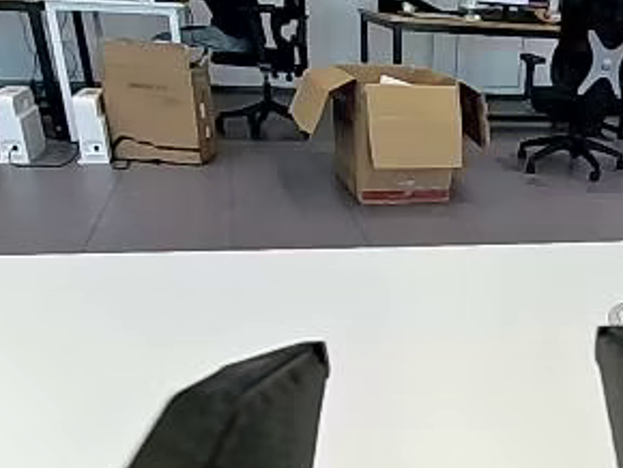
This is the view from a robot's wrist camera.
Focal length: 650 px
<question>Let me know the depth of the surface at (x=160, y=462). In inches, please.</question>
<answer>2.6 in.</answer>
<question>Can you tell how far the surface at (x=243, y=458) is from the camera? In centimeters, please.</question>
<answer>6.9 cm.</answer>
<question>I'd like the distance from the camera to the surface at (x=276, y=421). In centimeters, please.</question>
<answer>7.8 cm.</answer>
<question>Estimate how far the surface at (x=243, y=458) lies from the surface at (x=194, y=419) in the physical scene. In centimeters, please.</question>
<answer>0.7 cm.</answer>
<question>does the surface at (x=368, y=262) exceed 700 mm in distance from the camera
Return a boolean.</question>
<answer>False</answer>
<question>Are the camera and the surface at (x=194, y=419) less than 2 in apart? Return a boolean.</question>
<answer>False</answer>
